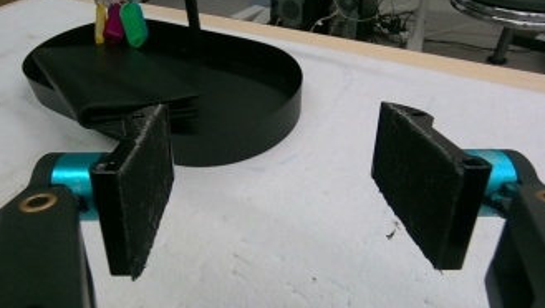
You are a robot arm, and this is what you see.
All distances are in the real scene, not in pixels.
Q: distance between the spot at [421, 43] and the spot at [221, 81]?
The estimated distance from the spot at [221, 81] to the spot at [421, 43] is 156.4 centimeters.
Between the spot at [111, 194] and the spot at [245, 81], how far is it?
Going straight from the spot at [245, 81] to the spot at [111, 194] covers 29.0 centimeters.
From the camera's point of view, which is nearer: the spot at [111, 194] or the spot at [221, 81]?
Between the spot at [111, 194] and the spot at [221, 81], the lens is nearest to the spot at [111, 194].
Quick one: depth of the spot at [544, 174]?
The distance from the camera to the spot at [544, 174] is 25.2 centimeters.
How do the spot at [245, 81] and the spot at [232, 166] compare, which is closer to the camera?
Between the spot at [245, 81] and the spot at [232, 166], the one closer to the camera is the spot at [232, 166].
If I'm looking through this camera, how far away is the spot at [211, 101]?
As far as I can tell, the spot at [211, 101] is 32.6 centimeters from the camera.
